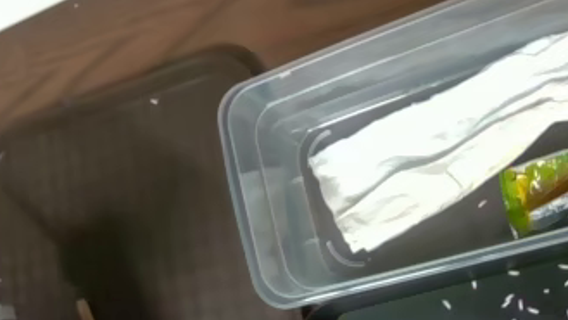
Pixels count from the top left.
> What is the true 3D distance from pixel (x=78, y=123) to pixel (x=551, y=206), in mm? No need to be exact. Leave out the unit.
388
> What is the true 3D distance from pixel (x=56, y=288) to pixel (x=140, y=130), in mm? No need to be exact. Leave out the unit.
153
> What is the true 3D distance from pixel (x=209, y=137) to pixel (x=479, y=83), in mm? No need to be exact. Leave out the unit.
208
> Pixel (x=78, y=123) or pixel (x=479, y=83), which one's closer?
pixel (x=479, y=83)
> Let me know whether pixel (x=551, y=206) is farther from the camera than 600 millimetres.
no
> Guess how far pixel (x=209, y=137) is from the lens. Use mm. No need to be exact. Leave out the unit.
450
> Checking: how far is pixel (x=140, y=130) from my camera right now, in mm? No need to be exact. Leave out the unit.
476
